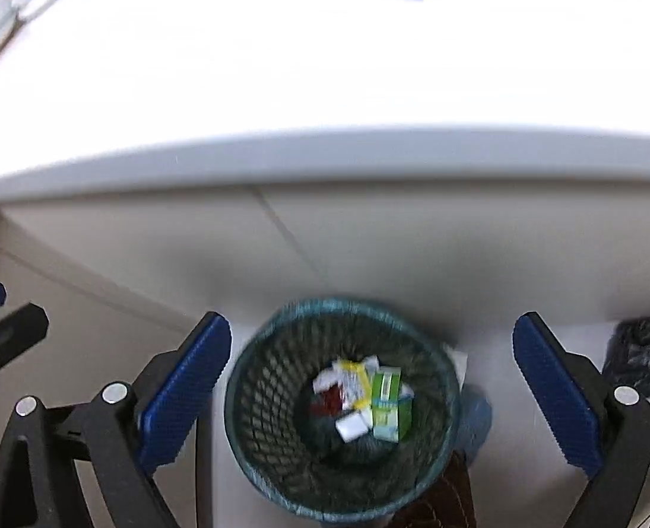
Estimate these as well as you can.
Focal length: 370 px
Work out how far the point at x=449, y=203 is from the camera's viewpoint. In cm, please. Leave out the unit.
22.5
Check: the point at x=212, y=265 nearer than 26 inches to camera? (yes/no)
yes
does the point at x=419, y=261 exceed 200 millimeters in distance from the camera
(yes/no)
yes
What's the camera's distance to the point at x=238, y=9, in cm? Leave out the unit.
19.3
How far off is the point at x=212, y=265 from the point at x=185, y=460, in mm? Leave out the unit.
685
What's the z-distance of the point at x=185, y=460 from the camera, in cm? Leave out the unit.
80.8
